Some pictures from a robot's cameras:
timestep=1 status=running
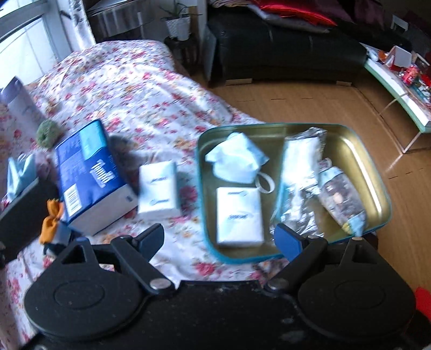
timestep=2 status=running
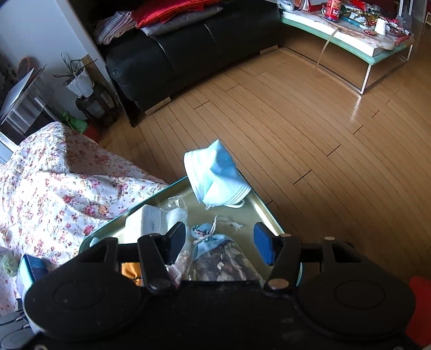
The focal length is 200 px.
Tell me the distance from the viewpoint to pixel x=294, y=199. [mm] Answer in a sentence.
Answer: The distance from the camera to pixel x=294, y=199 is 659 millimeters.
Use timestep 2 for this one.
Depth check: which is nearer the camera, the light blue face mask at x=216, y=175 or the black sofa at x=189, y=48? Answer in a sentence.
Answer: Comparing the light blue face mask at x=216, y=175 with the black sofa at x=189, y=48, the nearer to the camera is the light blue face mask.
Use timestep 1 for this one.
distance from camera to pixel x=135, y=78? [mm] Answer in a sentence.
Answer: The camera's distance to pixel x=135, y=78 comes out to 445 millimeters.
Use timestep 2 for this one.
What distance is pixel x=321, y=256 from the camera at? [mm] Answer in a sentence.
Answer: The depth of pixel x=321, y=256 is 72 millimeters.
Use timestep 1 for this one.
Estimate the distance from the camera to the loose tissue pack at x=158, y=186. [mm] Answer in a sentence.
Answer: The range from the camera to the loose tissue pack at x=158, y=186 is 250 millimeters.
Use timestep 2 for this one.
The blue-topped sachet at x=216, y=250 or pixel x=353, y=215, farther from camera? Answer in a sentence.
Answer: In terms of distance to the camera, between the blue-topped sachet at x=216, y=250 and pixel x=353, y=215 the larger belongs to pixel x=353, y=215.
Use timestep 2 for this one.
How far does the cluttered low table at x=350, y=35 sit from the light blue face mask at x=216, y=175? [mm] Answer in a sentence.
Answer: The light blue face mask at x=216, y=175 and the cluttered low table at x=350, y=35 are 1003 millimeters apart.
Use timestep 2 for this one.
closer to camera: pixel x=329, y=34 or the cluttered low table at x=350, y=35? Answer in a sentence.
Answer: Of pixel x=329, y=34 and the cluttered low table at x=350, y=35, the camera is closer to the cluttered low table at x=350, y=35.
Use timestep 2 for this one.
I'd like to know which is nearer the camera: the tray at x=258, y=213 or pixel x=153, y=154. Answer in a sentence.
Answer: Of the tray at x=258, y=213 and pixel x=153, y=154, the shallower in depth is the tray at x=258, y=213.
